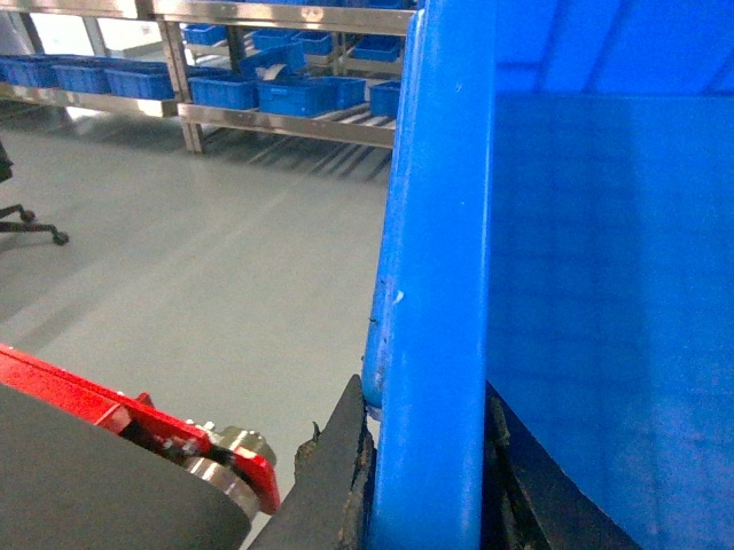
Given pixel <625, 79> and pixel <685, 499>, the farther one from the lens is pixel <625, 79>.
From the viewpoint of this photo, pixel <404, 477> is 66 millimeters away.
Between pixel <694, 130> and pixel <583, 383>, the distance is 168 millimeters.
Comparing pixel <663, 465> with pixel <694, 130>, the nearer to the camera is pixel <663, 465>.
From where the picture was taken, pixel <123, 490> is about 397 millimeters away.
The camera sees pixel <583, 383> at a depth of 224 millimeters.
